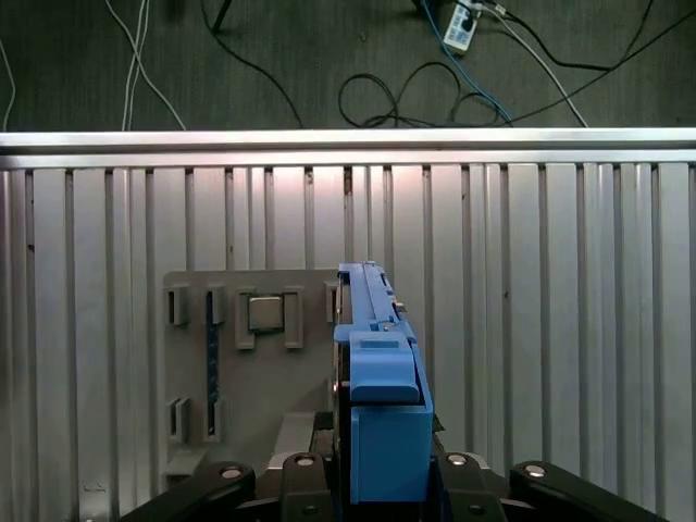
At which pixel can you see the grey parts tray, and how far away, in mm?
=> (262, 360), 426 mm
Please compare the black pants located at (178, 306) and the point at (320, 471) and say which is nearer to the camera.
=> I can't spot any black pants.
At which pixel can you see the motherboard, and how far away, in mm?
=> I can't see the motherboard here.
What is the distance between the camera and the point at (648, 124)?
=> about 1321 mm
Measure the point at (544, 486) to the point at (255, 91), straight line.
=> about 1340 mm
